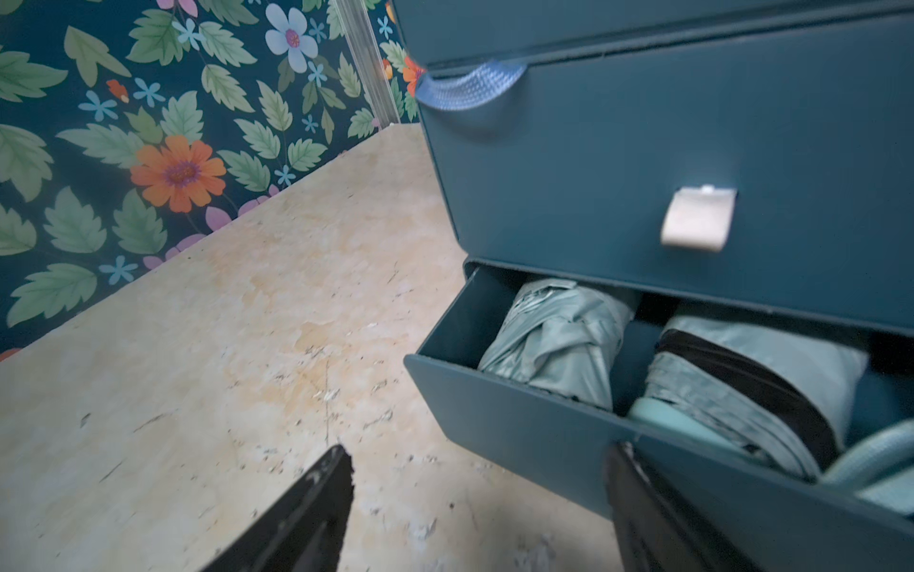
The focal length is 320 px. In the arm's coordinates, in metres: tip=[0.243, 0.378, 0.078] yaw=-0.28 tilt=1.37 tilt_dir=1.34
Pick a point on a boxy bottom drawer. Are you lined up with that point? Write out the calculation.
Boxy bottom drawer: at (519, 410)
Spot straight below the gripper: (504, 540)
Gap right in the picture ≈ 0.015 m
Gap up in the picture ≈ 0.020 m
Picture right, in the arm's axes = (cos(yaw), sin(yaw)) = (cos(-0.28), sin(-0.28)) = (0.961, -0.276)
Picture up, in the arm's axes = (-sin(yaw), cos(yaw)) = (0.276, 0.961)
Move = gap right × picture right + gap up × picture up = 0.015 × (0.961, -0.276) + 0.020 × (0.276, 0.961) = (0.020, 0.015) m
New position = tip + move = (0.243, 0.378) + (0.020, 0.015) = (0.263, 0.393) m
Length of the move = √(0.020² + 0.015²) = 0.025 m
Lined up (within 0.02 m)? 0.025 ≥ 0.02, so no
